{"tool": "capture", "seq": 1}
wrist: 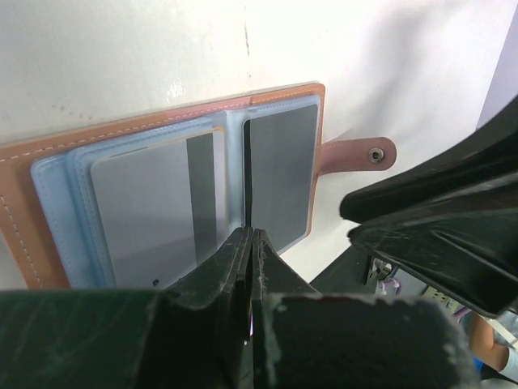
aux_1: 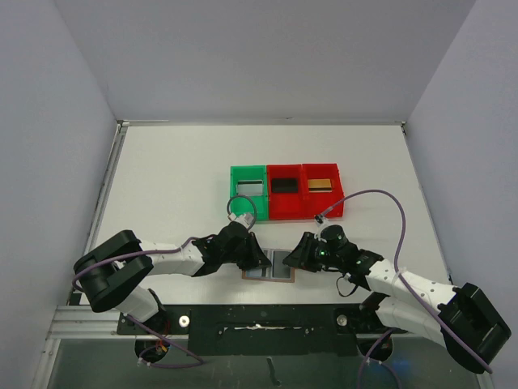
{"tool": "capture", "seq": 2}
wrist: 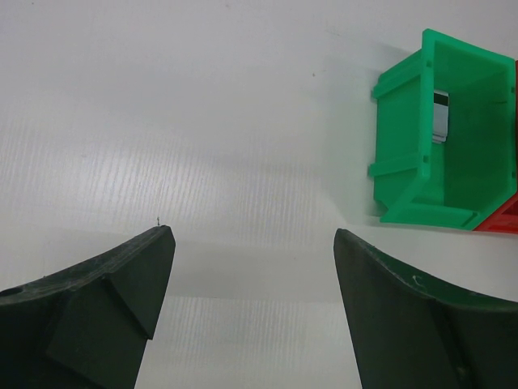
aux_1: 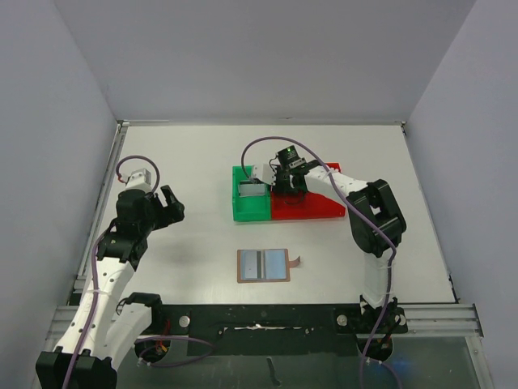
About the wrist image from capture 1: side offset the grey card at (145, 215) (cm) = 3.9 to the left
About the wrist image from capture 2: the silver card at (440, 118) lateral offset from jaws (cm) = 21.1 to the right
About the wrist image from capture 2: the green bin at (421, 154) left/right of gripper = right
